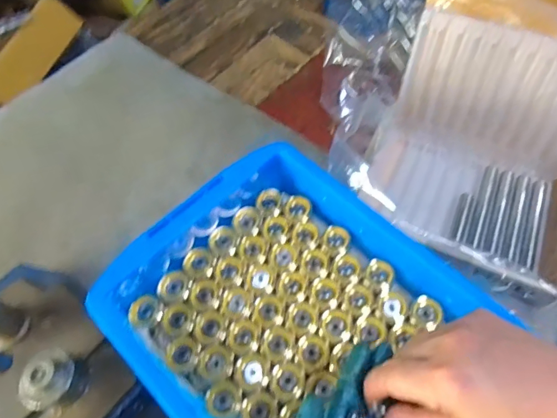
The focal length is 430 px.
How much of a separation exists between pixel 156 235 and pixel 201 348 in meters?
0.113

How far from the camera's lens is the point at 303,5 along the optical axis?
0.790m

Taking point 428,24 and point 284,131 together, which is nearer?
point 428,24

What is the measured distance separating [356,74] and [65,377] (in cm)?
45.5

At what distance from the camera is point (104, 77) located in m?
0.652

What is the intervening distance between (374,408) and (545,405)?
0.109m

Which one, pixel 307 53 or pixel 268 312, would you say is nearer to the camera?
pixel 268 312

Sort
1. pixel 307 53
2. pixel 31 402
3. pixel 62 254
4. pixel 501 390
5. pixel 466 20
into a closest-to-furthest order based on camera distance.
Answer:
pixel 501 390 → pixel 31 402 → pixel 466 20 → pixel 62 254 → pixel 307 53

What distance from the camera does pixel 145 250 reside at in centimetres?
42.2

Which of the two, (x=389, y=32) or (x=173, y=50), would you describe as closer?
(x=389, y=32)

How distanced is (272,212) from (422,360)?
252 mm

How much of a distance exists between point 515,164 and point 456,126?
0.289 feet

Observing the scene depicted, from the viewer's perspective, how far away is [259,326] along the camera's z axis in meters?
0.414

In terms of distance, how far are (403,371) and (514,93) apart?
369 mm

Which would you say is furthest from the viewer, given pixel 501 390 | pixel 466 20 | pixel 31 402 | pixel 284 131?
pixel 284 131

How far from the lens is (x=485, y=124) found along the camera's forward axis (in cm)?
50.8

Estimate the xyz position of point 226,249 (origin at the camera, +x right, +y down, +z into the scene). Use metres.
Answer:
(-0.054, 0.041, 0.457)

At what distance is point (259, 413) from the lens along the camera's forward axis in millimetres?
380

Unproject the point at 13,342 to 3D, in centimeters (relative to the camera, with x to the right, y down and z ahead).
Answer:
(-25.3, 12.7, 44.4)

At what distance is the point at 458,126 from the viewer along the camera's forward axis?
0.524 metres

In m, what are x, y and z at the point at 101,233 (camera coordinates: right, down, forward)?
(-0.210, 0.028, 0.533)

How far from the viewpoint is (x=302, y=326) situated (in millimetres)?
413

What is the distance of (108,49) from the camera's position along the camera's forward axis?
72.3 centimetres
